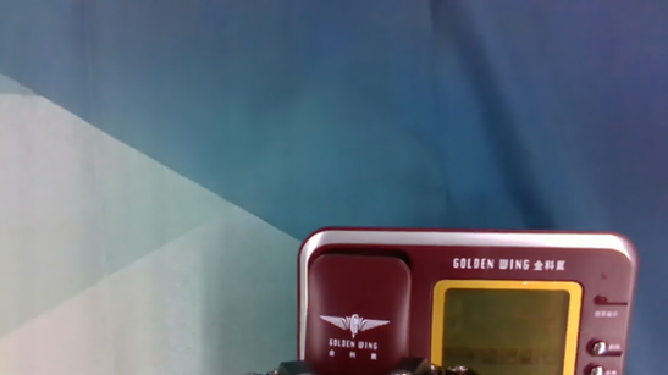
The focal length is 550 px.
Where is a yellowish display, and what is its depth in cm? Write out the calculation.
Position in the image: (504, 334)
Opposite edges: (432, 338), (576, 346)
Apparent span = sqrt((576 - 432)^2 + (346 - 338)^2) = 144 px
Real span ≈ 7.2 cm
Depth = focal length * real span / apparent span = 550 * 7.2 / 144 = 27.5 cm
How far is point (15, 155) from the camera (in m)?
0.339
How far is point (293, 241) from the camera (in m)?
0.339
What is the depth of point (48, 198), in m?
0.338
